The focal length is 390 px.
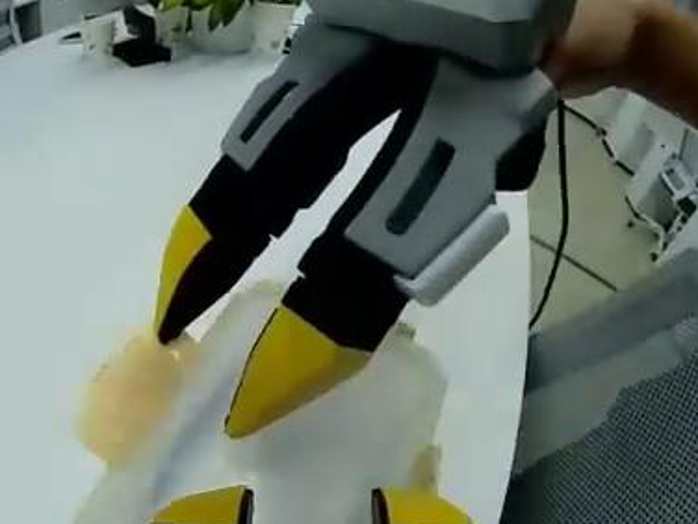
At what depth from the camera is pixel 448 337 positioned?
0.936 ft

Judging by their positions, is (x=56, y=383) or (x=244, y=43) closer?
(x=56, y=383)

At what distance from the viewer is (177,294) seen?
129 mm

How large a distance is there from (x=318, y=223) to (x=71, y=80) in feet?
1.69

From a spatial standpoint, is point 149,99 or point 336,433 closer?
point 336,433

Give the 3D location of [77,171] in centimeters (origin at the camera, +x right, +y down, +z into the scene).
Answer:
(-26.6, -9.8, 31.7)

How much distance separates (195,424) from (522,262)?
33.6 cm

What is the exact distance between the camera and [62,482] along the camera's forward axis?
0.470 ft

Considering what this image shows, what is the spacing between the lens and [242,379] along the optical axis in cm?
10.3

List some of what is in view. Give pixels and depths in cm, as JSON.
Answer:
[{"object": "container", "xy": [338, 461], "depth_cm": 20.0}]

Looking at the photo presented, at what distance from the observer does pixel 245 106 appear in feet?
0.43

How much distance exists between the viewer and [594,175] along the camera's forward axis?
313.5 centimetres

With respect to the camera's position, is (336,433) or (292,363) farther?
(336,433)

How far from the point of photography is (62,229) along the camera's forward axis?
26.3cm

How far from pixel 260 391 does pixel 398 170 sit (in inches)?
2.66

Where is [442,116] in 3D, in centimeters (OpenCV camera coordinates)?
(2.4, -3.7, 9.4)

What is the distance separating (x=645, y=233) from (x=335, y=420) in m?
3.61

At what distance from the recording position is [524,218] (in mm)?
444
